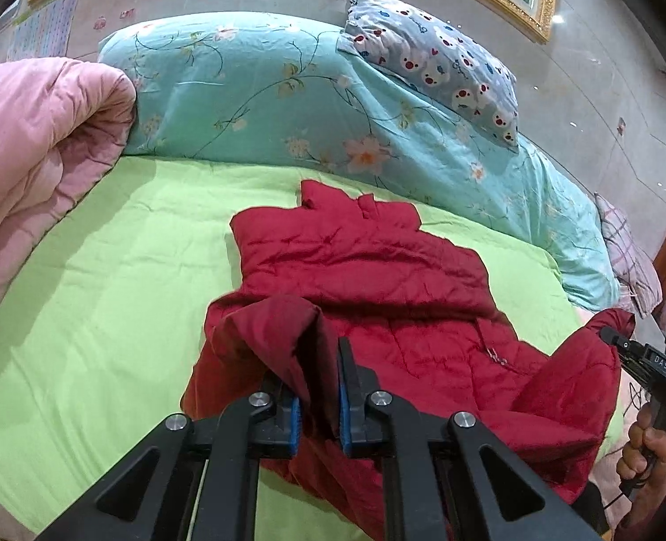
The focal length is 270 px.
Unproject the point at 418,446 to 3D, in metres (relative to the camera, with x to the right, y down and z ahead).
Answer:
(0.022, 0.044, 0.056)

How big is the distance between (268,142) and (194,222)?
247 millimetres

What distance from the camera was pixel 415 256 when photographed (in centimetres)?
40.7

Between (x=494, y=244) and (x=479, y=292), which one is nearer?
(x=479, y=292)

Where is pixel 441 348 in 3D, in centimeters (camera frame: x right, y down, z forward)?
(15.1, 10.8, 34.8)

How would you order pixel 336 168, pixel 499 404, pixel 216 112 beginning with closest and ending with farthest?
pixel 499 404
pixel 216 112
pixel 336 168

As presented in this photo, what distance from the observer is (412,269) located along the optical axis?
0.40 meters

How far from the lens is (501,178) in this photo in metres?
0.69

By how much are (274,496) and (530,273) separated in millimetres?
834

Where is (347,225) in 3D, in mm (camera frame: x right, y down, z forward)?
(22, -66, 401)

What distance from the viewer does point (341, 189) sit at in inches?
21.95

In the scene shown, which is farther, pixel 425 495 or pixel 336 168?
pixel 336 168

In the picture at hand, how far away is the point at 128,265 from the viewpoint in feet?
1.08

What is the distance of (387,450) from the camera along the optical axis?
6.1 cm

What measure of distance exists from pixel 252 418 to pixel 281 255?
294 millimetres

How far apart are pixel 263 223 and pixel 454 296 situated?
1.001 ft

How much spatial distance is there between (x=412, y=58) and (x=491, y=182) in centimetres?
41.9

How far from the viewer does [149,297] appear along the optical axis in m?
0.31

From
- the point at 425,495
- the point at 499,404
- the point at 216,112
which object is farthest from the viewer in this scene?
the point at 216,112

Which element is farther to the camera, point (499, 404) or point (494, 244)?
point (494, 244)

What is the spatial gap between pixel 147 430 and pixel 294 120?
1.932ft

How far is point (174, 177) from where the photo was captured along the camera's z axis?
0.49m

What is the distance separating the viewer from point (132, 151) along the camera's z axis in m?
0.48
